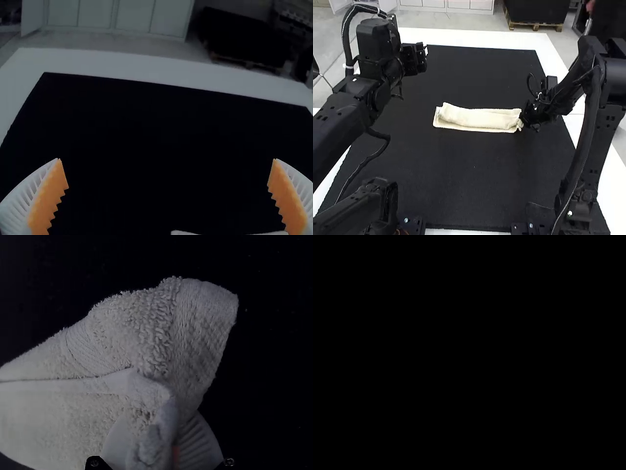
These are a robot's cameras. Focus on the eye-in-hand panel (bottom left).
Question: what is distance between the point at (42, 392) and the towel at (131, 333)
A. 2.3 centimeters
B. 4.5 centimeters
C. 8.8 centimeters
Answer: C

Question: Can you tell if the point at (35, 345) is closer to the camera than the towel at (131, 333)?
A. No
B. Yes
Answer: A

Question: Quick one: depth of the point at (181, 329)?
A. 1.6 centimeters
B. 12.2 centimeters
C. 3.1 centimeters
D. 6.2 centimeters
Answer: B

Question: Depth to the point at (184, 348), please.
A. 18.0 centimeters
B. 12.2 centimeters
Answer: B

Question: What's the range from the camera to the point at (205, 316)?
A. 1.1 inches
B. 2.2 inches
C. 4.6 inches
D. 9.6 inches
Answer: C

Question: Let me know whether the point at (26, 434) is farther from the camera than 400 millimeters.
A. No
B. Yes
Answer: A

